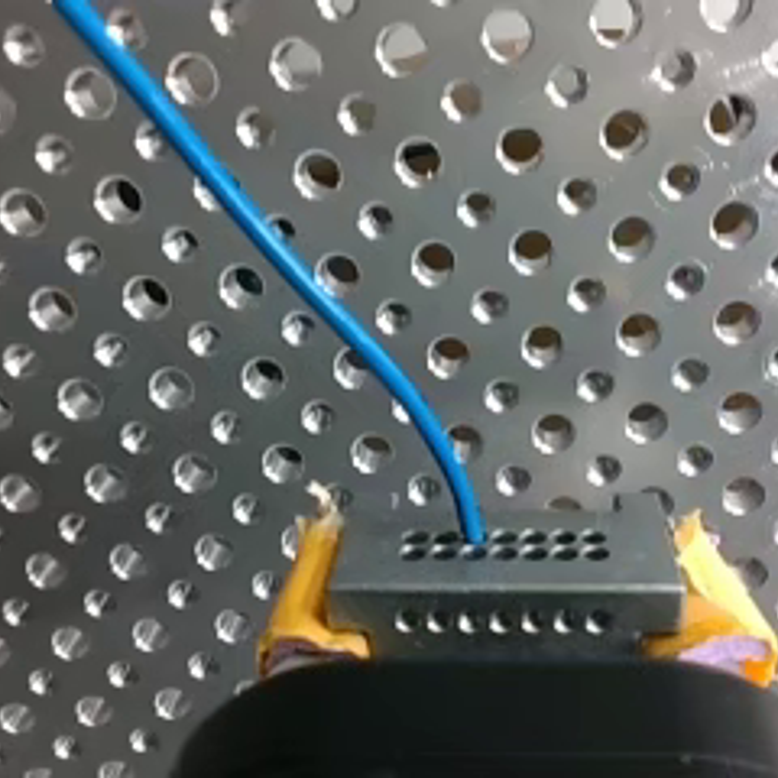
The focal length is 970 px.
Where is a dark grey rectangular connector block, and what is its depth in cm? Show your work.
Location: (568, 588)
Edges: (331, 596), (677, 572)
Apparent span = sqrt((677 - 331)^2 + (596 - 572)^2) = 347 px
Actual span: about 4.0 cm
Distance = focal length * actual span / apparent span = 970 * 4.0 / 347 = 11.2 cm
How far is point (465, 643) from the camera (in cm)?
11.5
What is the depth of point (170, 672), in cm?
23.8
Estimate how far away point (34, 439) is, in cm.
21.5
